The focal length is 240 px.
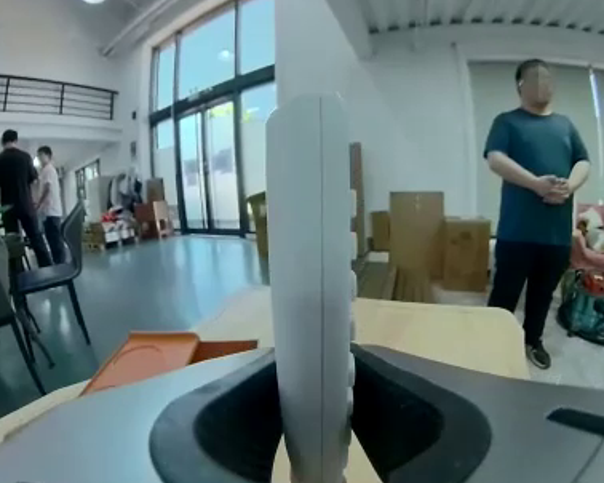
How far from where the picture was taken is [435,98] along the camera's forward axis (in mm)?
2223

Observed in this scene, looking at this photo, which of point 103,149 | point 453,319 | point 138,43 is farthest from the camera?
point 103,149

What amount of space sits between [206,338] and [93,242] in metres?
4.816

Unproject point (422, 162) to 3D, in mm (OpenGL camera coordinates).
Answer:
(1362, 885, -2467)

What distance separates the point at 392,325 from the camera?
536 millimetres

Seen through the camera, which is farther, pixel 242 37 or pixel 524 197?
pixel 242 37

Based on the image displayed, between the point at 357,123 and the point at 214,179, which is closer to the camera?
the point at 357,123

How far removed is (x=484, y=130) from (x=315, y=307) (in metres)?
3.099

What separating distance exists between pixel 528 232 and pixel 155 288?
295.3cm

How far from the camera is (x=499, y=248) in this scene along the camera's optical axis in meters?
1.100

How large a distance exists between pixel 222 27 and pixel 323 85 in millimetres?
2523

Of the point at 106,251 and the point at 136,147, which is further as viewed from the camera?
the point at 136,147

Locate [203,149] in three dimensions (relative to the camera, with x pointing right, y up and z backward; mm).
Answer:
(-1752, 1615, -3947)

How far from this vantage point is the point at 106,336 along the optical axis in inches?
57.26

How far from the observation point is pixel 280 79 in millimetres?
2867

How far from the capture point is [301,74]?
273.9 centimetres

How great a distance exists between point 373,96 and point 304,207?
120.46 inches

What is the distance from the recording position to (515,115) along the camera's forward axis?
86.1cm

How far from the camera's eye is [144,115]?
4290 mm

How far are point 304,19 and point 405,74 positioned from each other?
62.45 inches

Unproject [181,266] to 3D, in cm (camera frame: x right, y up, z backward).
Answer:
(-148.0, -31.6, -280.7)

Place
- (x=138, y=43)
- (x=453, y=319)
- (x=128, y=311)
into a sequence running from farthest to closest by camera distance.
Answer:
1. (x=138, y=43)
2. (x=128, y=311)
3. (x=453, y=319)

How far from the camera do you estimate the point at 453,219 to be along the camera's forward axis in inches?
86.85
